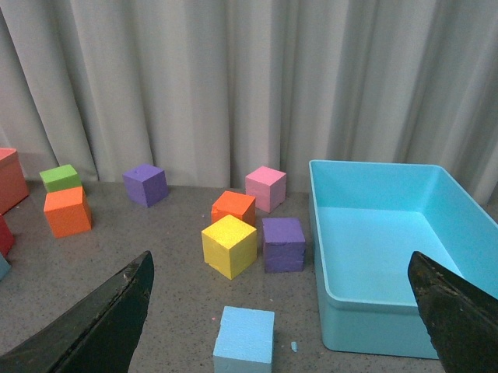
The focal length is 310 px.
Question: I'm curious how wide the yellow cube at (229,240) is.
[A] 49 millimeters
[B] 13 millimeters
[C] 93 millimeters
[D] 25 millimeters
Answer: C

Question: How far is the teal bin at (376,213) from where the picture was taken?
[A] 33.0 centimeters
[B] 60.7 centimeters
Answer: B

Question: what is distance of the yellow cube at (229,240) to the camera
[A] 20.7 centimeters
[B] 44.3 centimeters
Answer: B

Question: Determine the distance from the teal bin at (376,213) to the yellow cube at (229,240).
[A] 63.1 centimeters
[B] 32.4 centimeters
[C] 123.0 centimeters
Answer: B

